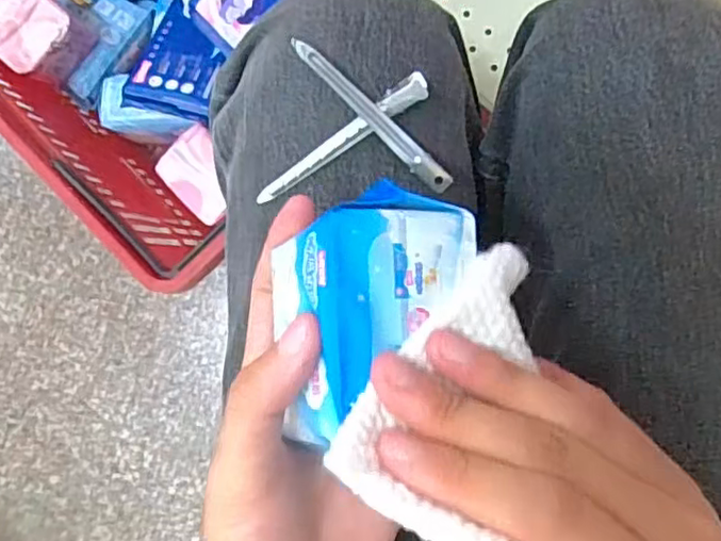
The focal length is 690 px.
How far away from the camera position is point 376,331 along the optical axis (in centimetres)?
19.7

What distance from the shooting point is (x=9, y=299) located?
78.8cm

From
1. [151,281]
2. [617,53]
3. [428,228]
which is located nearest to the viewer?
[428,228]

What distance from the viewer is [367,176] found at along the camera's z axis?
0.30 metres

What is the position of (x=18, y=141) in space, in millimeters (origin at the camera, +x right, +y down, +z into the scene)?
(-284, -107, 573)

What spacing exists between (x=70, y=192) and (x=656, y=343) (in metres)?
0.46

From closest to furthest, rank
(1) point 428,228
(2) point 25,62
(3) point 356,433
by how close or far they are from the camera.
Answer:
(3) point 356,433
(1) point 428,228
(2) point 25,62

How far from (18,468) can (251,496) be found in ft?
2.27

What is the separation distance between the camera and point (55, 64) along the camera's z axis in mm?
672

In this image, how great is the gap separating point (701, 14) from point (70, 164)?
51.5 cm

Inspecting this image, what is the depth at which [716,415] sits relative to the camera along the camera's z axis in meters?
0.32

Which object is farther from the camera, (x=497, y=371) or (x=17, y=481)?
(x=17, y=481)

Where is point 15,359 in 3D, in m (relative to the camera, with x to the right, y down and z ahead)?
(-0.393, 0.101, 0.787)

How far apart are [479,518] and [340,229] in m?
0.08

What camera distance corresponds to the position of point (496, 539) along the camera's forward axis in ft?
0.55

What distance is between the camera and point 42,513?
2.558ft

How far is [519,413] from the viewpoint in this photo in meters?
0.19

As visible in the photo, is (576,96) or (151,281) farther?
(151,281)

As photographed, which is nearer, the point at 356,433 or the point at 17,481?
the point at 356,433

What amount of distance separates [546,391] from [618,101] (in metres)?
0.16

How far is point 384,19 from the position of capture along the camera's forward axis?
29.5cm

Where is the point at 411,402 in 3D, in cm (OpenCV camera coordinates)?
(1.4, 3.5, 18.3)

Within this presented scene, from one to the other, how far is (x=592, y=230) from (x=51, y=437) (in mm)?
686
